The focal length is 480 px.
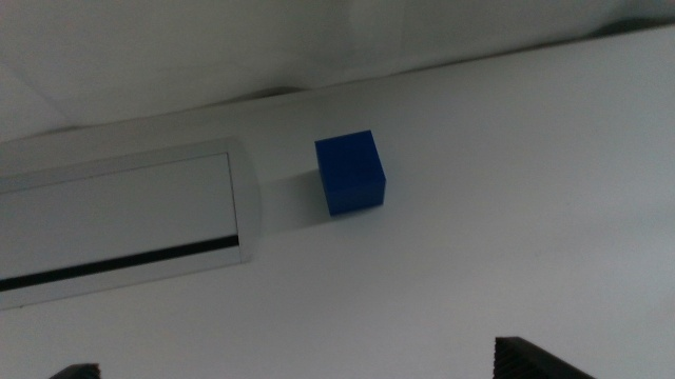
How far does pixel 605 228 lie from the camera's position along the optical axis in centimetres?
38.1

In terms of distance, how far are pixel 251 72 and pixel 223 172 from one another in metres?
0.097

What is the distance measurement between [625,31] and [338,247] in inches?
13.63

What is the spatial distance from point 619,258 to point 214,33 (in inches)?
14.32

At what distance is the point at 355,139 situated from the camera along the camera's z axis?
15.73 inches

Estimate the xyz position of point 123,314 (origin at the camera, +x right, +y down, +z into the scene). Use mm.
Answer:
(-186, 104, 408)

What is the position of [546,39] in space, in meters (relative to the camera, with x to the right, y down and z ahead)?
(0.193, -0.145, 0.454)

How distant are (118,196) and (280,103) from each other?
175mm

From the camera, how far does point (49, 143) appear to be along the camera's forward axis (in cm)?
47.5

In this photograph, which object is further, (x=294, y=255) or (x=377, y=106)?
(x=377, y=106)

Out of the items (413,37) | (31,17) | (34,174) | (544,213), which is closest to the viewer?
(31,17)

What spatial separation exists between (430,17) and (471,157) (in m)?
0.126

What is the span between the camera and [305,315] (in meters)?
0.391

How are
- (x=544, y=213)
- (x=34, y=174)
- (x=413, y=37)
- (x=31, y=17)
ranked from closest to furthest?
1. (x=31, y=17)
2. (x=544, y=213)
3. (x=413, y=37)
4. (x=34, y=174)

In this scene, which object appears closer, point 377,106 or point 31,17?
point 31,17

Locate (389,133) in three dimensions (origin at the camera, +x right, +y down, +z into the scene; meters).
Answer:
(0.043, -0.054, 0.438)

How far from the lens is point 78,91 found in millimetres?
419

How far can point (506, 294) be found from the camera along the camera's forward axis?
376mm

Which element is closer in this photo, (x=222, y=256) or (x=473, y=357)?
(x=473, y=357)

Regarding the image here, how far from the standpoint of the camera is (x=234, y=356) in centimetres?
38.7

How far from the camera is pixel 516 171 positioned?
0.408 meters

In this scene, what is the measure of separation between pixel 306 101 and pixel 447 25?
0.147m

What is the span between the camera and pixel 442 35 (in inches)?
17.28
